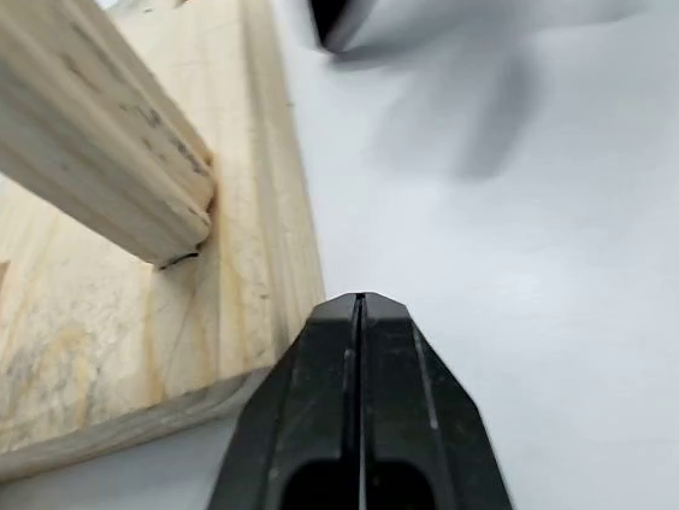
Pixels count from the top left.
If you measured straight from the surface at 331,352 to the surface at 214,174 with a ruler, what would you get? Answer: The distance is about 65 millimeters.
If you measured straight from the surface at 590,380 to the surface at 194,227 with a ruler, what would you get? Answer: The distance is about 99 millimeters.
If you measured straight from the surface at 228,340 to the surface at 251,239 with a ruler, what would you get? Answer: The distance is about 26 millimeters.
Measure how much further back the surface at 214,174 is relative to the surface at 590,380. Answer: It's 29 millimeters deeper.
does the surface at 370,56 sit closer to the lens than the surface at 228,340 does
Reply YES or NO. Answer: NO
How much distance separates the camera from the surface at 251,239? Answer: 92 millimeters.
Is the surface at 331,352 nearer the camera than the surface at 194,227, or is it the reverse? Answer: Going with the surface at 331,352.
